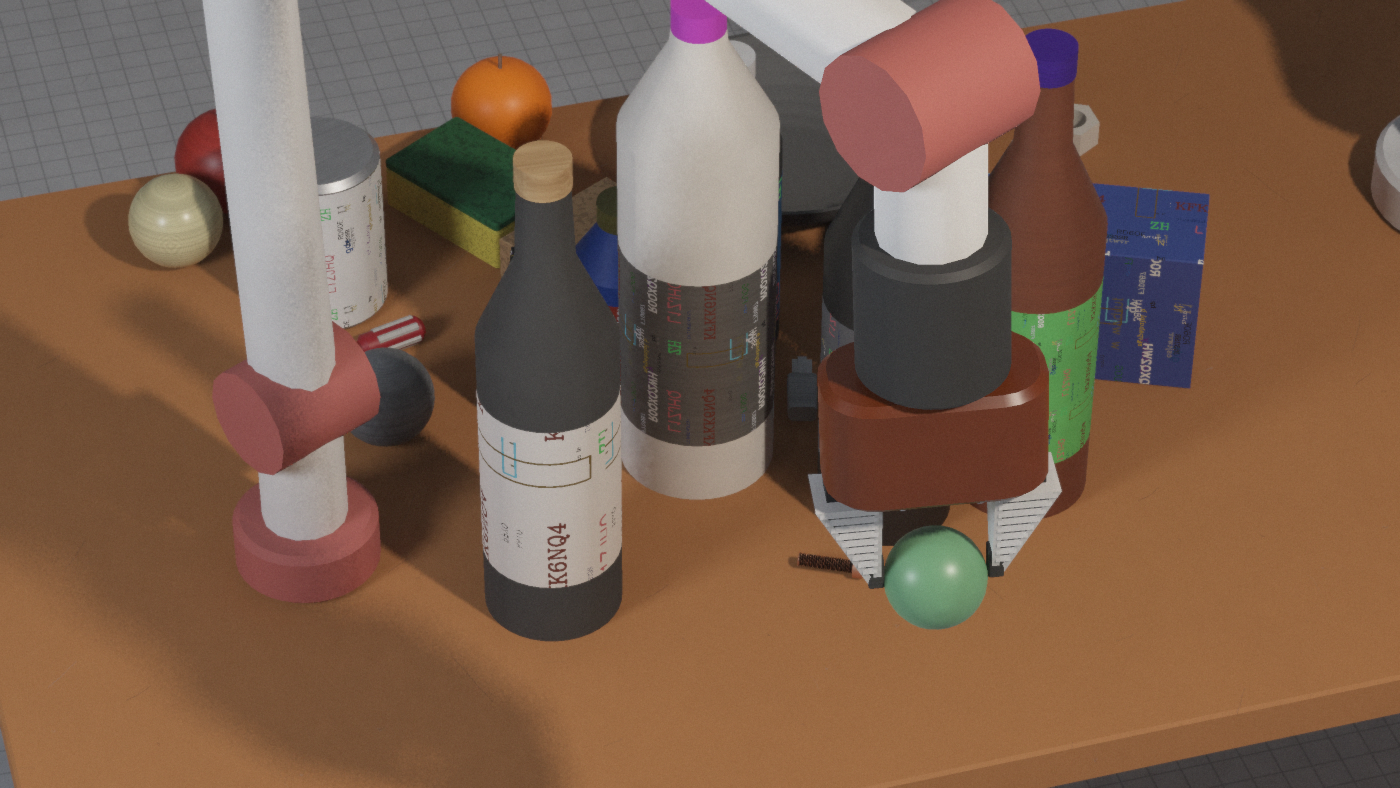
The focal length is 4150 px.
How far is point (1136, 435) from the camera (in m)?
2.397
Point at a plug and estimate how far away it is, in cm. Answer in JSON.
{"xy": [802, 391], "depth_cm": 240.8}
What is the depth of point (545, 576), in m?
2.232
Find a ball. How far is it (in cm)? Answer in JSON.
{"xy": [935, 577], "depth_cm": 182.8}
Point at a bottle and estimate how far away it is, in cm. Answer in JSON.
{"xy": [697, 264], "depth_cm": 224.3}
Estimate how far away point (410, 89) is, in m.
3.681
